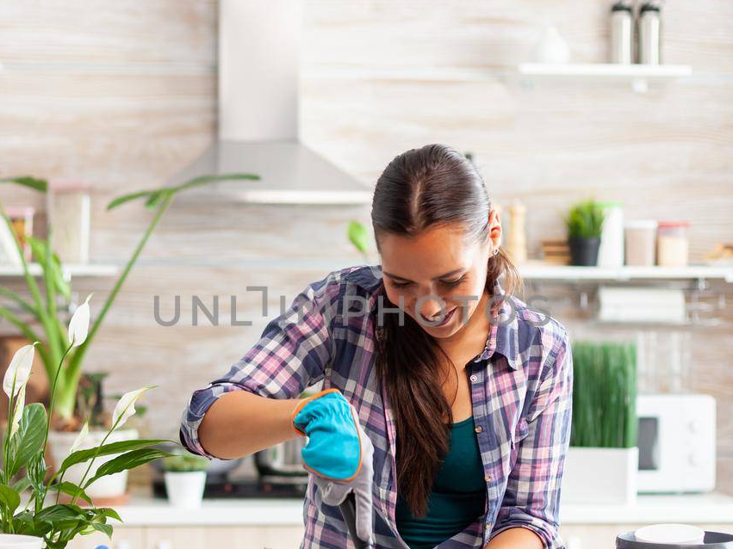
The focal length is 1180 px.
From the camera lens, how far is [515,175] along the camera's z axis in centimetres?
353

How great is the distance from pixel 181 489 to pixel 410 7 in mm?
1554

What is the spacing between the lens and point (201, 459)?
299 cm

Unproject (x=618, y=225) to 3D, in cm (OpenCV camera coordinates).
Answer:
(72, -14, 340)

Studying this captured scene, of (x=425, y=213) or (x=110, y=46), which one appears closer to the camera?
(x=425, y=213)

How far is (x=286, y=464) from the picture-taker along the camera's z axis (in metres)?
3.15

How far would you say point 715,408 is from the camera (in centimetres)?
341

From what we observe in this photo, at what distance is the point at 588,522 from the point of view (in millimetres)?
2995

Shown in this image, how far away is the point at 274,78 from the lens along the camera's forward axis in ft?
10.9

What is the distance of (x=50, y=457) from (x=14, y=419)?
1654 millimetres

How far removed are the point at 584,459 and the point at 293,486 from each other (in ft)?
2.51

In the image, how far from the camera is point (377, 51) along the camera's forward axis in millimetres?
3497

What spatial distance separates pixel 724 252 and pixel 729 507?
2.46 ft

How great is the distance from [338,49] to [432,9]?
30 cm

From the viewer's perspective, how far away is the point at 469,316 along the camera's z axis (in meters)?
1.76

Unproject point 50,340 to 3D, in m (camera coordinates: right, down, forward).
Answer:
(-0.81, 0.17, 3.03)

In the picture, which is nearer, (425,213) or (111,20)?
(425,213)

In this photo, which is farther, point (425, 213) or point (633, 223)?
point (633, 223)

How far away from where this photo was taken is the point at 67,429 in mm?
3008

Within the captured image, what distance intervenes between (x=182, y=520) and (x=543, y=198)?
1.43 meters

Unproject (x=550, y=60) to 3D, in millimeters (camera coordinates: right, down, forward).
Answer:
(520, -603, 3364)
